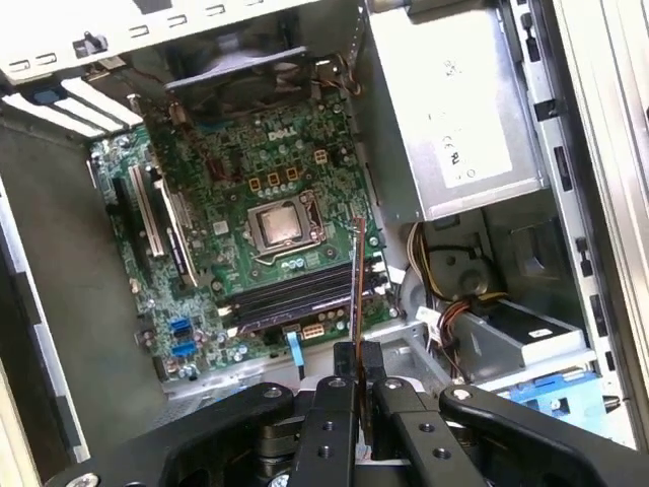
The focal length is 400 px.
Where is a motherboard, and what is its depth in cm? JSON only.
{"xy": [233, 213], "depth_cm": 38.7}
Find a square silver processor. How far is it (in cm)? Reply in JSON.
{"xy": [287, 223], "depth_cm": 38.2}
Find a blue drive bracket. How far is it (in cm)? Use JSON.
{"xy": [571, 398], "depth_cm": 24.2}
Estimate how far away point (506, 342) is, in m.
0.27
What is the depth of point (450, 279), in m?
0.40
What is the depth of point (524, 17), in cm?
23.0
